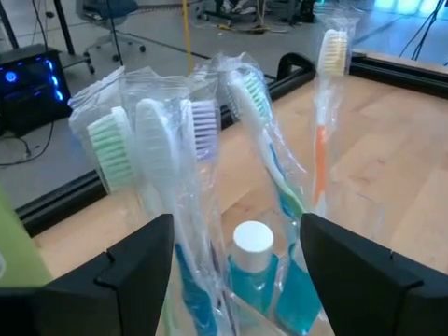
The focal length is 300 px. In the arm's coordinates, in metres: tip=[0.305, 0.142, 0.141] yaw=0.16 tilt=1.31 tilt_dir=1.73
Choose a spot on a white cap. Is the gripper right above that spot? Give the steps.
White cap: at (254, 236)
Spot straight below the gripper: below the picture
Gap right in the picture ≈ 0.016 m
Gap up in the picture ≈ 0.035 m
Picture right, in the arm's axes = (cos(yaw), sin(yaw)) = (cos(0.16), sin(0.16)) = (0.987, 0.159)
Picture up, in the arm's axes = (-sin(yaw), cos(yaw)) = (-0.159, 0.987)
Move = gap right × picture right + gap up × picture up = 0.016 × (0.987, 0.159) + 0.035 × (-0.159, 0.987) = (0.010, 0.037) m
Target = tip + move = (0.305, 0.142) + (0.010, 0.037) = (0.315, 0.179) m
Length of the move = √(0.010² + 0.037²) = 0.038 m
Lined up (within 0.02 m)? 0.038 ≥ 0.02, so no
